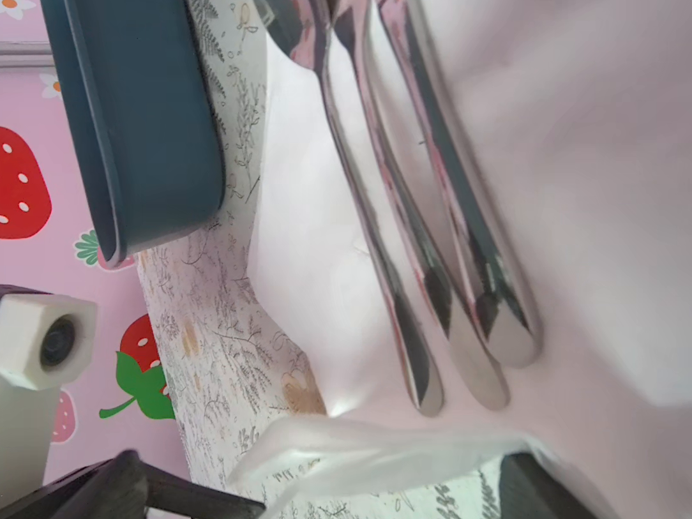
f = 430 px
In this picture, how far from the camera is the spot at pixel (x=114, y=474) in metres? Reply in plain English.
Roughly 0.08 m.

I need to know: is the spot at pixel (x=327, y=511) nearer the camera than the spot at pixel (x=419, y=230) is? (yes/no)
No.

Find the distance between the spot at pixel (x=249, y=384) and the spot at pixel (x=423, y=112). Give it in metres. Reply in plain English.
0.24 m

i need the depth for the spot at pixel (x=249, y=384)
Give it in metres. Reply in plain English.
The spot at pixel (x=249, y=384) sits about 0.31 m away.

depth from camera for the spot at pixel (x=583, y=293)
Give it in metres. Reply in plain English.
Roughly 0.10 m from the viewpoint.

what is distance of the spot at pixel (x=608, y=38) to the camera
Give it in metres. Reply in plain English.
The spot at pixel (x=608, y=38) sits about 0.08 m away.

